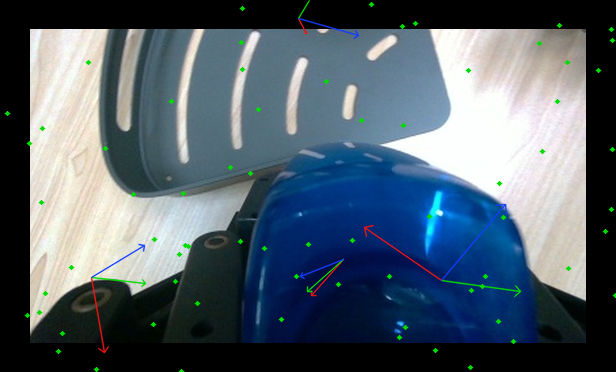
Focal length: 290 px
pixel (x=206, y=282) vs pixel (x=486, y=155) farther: pixel (x=486, y=155)
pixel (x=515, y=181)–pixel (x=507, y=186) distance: 0.6 cm
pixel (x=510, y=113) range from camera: 19.6 cm
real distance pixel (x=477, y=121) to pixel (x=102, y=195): 27.6 cm
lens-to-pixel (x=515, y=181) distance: 19.5 cm
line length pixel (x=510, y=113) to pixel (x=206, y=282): 22.3 cm
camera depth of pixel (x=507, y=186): 19.6 cm
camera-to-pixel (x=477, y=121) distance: 19.7 cm
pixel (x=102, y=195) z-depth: 21.0 cm
